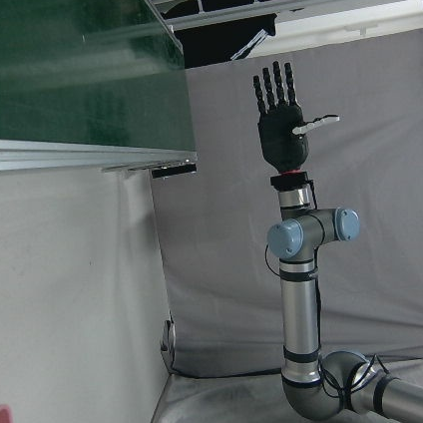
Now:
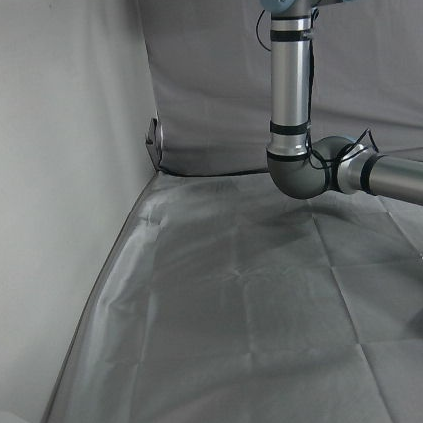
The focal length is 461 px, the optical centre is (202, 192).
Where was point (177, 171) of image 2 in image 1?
[189, 373]
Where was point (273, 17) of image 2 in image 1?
[281, 260]
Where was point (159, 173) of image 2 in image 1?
[172, 377]
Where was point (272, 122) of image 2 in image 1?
[285, 348]
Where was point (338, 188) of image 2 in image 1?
[352, 408]
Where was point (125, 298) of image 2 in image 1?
out of view
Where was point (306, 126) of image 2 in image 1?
[317, 353]
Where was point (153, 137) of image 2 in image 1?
[167, 342]
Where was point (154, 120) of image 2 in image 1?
[167, 322]
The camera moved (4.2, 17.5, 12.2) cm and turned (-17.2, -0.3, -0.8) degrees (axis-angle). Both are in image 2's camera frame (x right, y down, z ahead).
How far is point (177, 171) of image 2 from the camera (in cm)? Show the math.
Match in image 1: (189, 373)
Lens distortion: small
Corrected for the turn = (189, 373) rotated by (17.2, 0.3, 0.8) degrees = (191, 226)
Parallax in y = 226 − 171 = 55 px
Pixels from centre = 226 − 192 = 34 px
Depth = (focal length × move down − pixels from centre × move ahead) / parallax = (461 × 17.5 − 34 × 12.2) / 55 = (8067.5 − 414.8) / 55 = 7652.7 / 55 = 139.1 cm
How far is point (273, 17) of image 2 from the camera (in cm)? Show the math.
Match in image 1: (281, 260)
Lens distortion: small
Corrected for the turn = (281, 260) rotated by (17.2, 0.3, 0.8) degrees = (284, 122)
Parallax in y = 122 − 17 = 105 px
Pixels from centre = 122 − 192 = -70 px
Depth = (focal length × move down − pixels from centre × move ahead) / parallax = (461 × 17.5 − (-70) × 12.2) / 105 = (8067.5 − (-854)) / 105 = 8921.5 / 105 = 85.0 cm
